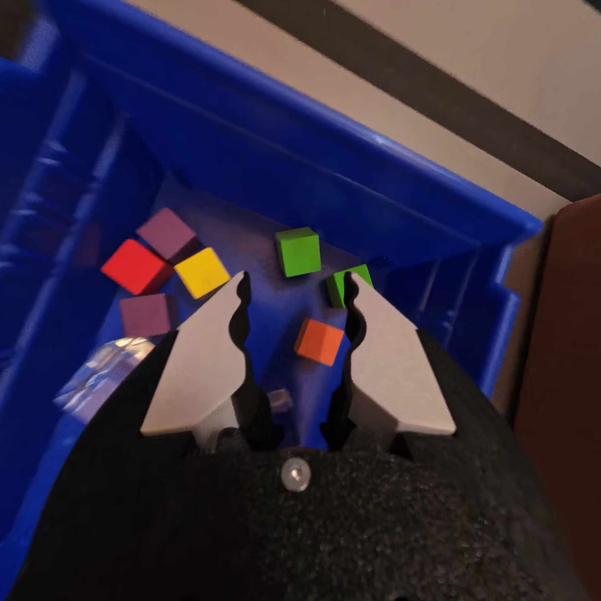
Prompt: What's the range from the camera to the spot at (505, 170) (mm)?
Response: 230

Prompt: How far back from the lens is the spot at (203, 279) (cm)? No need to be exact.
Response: 16

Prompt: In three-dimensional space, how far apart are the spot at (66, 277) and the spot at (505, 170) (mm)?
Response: 343

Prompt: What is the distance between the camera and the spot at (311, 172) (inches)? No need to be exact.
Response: 5

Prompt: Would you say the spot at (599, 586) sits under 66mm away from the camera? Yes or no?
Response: no

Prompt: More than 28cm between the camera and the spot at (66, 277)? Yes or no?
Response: no

